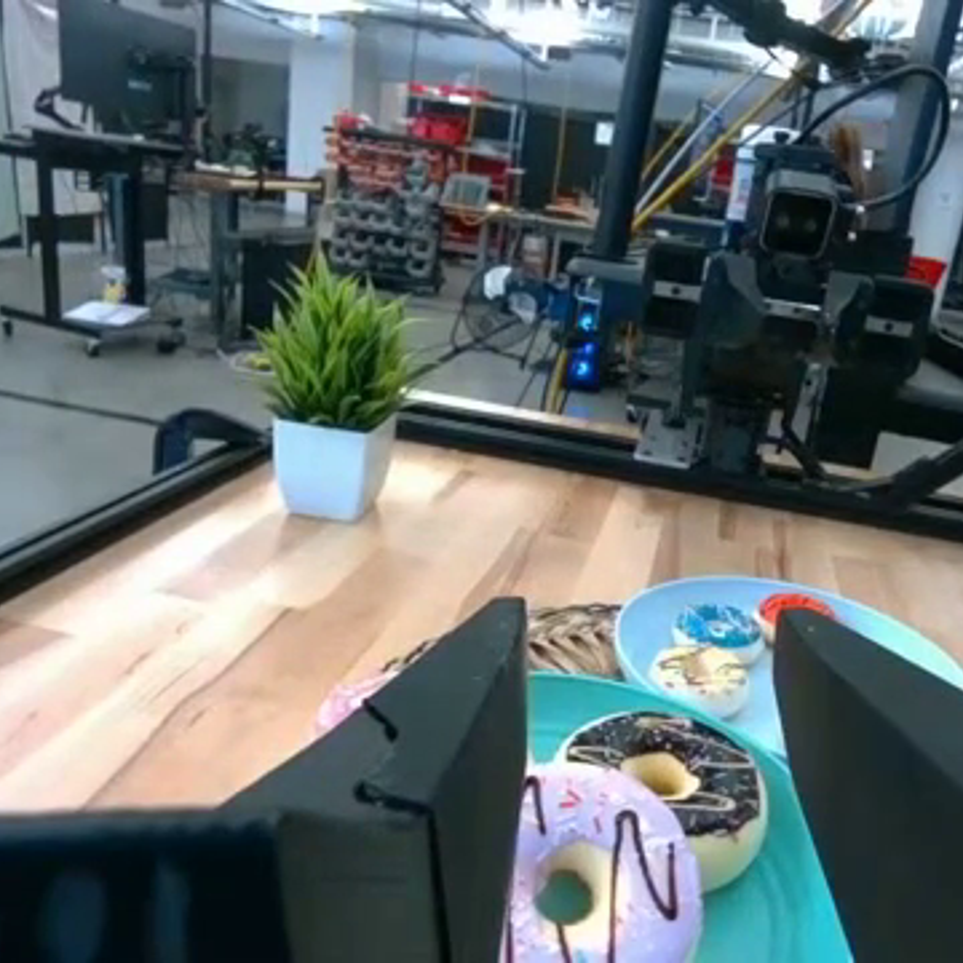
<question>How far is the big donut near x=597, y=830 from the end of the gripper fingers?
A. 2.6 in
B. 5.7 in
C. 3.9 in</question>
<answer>B. 5.7 in</answer>
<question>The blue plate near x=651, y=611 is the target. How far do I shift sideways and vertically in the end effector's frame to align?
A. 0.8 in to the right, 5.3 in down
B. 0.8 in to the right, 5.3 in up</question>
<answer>A. 0.8 in to the right, 5.3 in down</answer>
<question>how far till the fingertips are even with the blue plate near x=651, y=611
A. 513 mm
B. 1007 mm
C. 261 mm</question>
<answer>C. 261 mm</answer>
